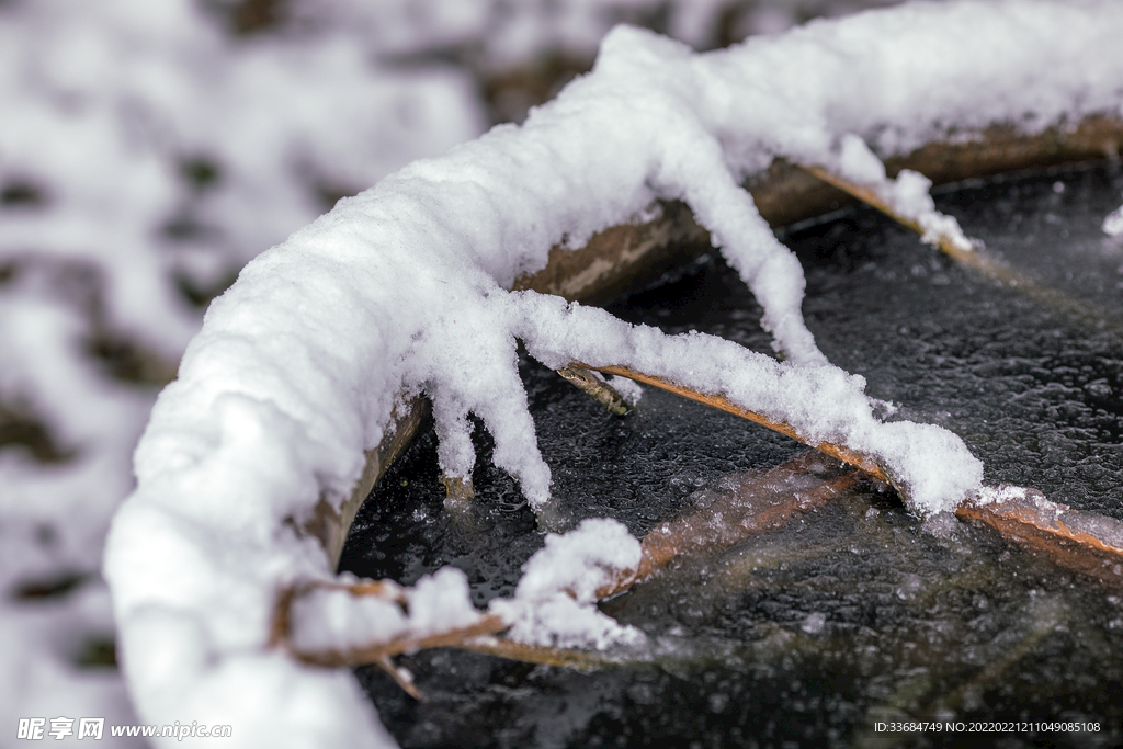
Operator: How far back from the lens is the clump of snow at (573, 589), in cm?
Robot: About 44.5 cm.
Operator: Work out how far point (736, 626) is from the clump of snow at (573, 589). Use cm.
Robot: It's about 6.7 cm.
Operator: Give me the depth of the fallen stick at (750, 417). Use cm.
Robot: I'd estimate 52.7 cm.
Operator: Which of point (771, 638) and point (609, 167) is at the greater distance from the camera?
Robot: Looks like point (609, 167).
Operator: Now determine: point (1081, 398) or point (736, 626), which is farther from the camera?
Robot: My answer is point (1081, 398).
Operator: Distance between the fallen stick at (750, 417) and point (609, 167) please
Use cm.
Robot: About 15.9 cm apart.
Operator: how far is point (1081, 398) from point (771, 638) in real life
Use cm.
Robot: Around 22.4 cm, point to point.
